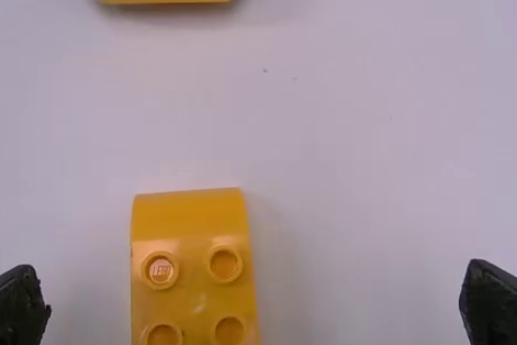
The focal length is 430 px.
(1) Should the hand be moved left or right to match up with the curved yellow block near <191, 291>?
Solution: left
